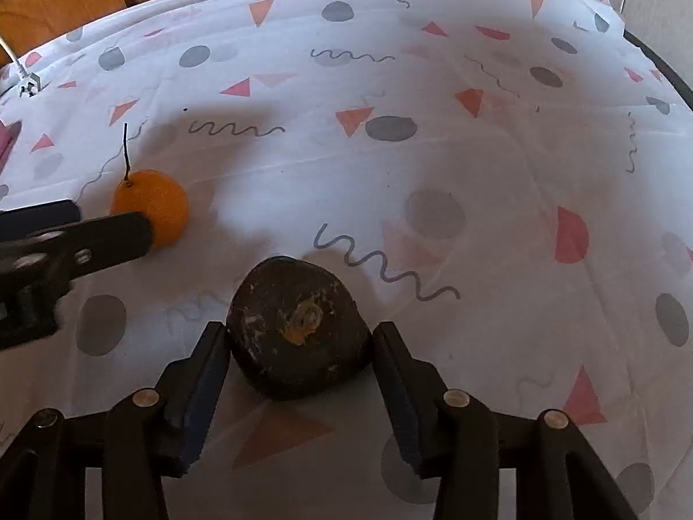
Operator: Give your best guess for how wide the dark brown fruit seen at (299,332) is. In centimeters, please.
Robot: 4.4 centimetres.
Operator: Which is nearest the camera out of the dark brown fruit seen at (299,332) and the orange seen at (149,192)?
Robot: The dark brown fruit.
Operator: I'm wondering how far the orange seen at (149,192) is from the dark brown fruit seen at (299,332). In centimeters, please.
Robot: 9.6 centimetres.
